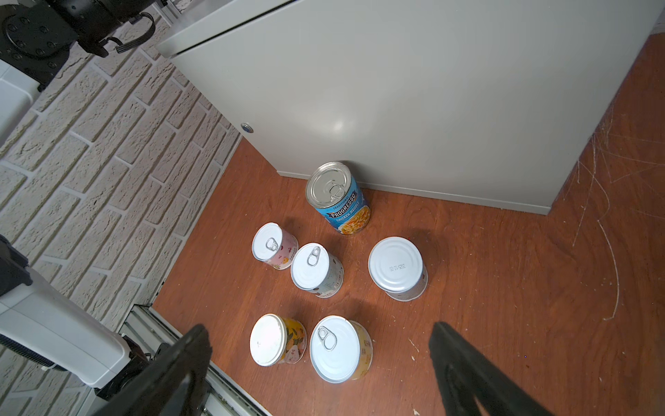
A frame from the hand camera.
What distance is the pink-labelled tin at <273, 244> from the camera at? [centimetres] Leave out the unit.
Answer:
45.9
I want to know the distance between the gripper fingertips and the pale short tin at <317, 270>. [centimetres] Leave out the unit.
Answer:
29.9
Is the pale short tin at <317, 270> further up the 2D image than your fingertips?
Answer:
yes
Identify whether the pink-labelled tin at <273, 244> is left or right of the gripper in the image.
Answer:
left
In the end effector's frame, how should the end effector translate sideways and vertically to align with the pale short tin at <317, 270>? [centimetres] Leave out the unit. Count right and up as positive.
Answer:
0.1, -18.1
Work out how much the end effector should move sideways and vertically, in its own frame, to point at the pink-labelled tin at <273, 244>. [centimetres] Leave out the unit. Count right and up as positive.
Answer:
-8.4, -18.8
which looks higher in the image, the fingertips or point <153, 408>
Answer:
the fingertips
